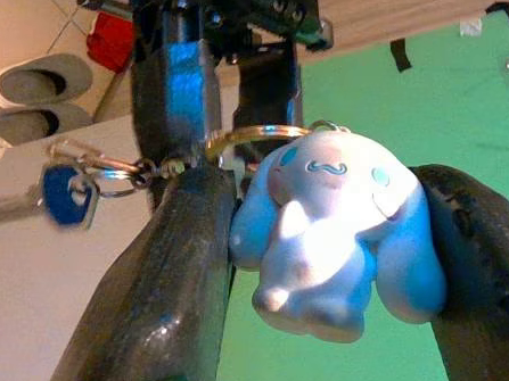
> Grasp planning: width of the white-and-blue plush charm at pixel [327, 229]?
roughly 3.8 centimeters
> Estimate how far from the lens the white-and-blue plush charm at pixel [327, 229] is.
roughly 7.8 centimeters
